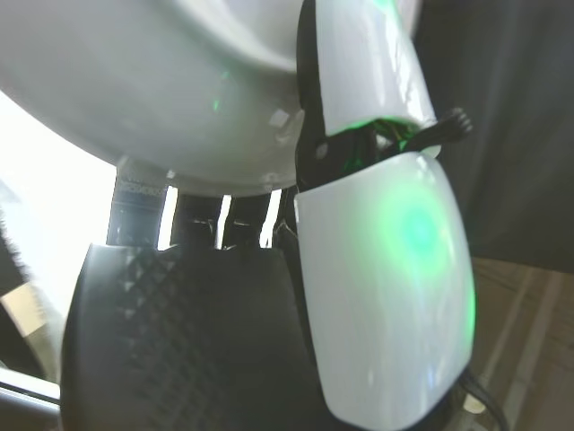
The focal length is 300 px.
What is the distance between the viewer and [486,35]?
657 mm

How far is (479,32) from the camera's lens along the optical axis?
0.660 meters

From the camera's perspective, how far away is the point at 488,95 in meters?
0.728

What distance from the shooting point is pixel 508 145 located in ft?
2.558

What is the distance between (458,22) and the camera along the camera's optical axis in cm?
66.5

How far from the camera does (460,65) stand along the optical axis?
2.335 feet

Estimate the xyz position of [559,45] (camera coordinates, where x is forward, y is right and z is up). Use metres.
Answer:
(0.610, 0.561, 0.409)

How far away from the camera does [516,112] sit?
0.724 metres

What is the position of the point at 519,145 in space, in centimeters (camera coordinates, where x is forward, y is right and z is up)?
(76.6, 58.4, 24.0)

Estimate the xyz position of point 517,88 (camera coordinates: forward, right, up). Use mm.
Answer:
(692, 527, 353)

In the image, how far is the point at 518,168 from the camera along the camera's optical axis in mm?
805

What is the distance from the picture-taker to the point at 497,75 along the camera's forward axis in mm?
694
